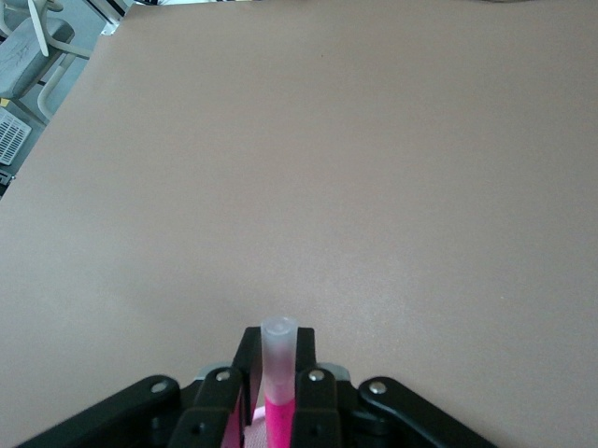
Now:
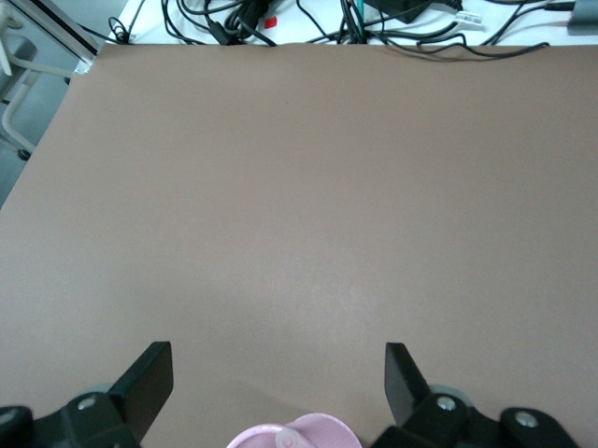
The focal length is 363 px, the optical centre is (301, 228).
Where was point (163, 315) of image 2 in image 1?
[175, 283]
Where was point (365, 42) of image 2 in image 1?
out of view
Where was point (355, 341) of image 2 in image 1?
[395, 320]
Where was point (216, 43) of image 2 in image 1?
out of view
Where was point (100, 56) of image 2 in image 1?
[127, 17]
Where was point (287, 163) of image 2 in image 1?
[320, 120]
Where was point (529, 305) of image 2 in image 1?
out of view
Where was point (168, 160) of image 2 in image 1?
[190, 119]
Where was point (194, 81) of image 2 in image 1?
[222, 38]
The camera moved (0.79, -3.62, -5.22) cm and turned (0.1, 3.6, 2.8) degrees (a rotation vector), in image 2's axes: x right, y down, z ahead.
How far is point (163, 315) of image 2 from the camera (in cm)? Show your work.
Match in image 1: (175, 283)
Lens distortion: small
Corrected for the turn = (175, 283) rotated by (-0.1, -3.6, -2.8) degrees = (152, 292)
Disparity in y = 292 - 315 = -23 px
Pixels from centre = 292 - 228 = 64 px
Depth = (focal length × move down - pixels from centre × move ahead) / disparity = (363 × (-3.62) - 64 × (-5.22)) / (-23) = (-1314.06 - (-334.08)) / (-23) = -979.98 / (-23) = 42.6 cm
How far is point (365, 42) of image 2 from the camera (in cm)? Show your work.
Match in image 1: out of view, so can't triangulate
Depth ≈ 45.6 cm
